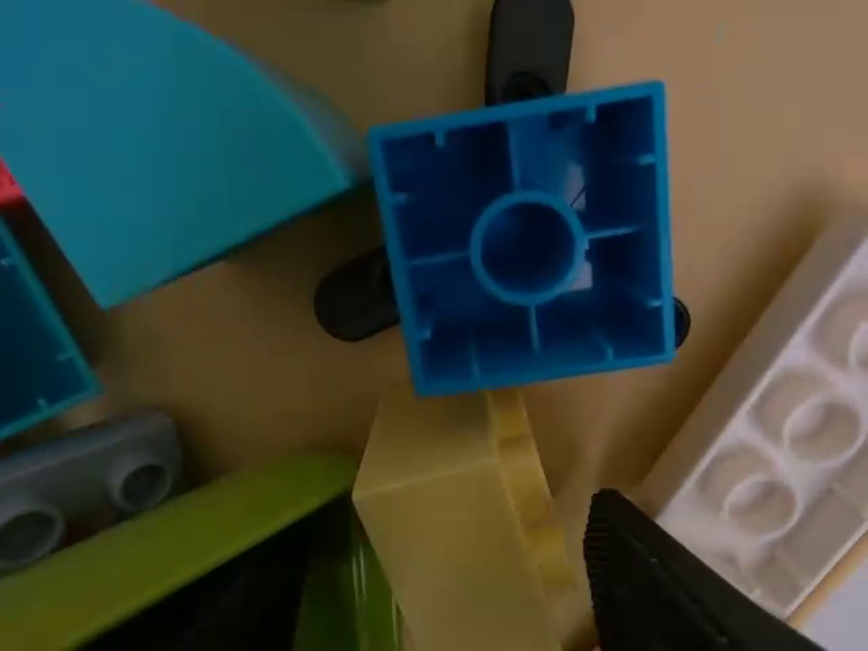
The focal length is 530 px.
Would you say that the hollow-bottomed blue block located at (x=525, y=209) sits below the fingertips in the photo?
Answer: No.
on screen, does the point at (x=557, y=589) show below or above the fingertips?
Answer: Below.
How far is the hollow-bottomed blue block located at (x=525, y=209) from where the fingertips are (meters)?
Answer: Approximately 0.058 m.
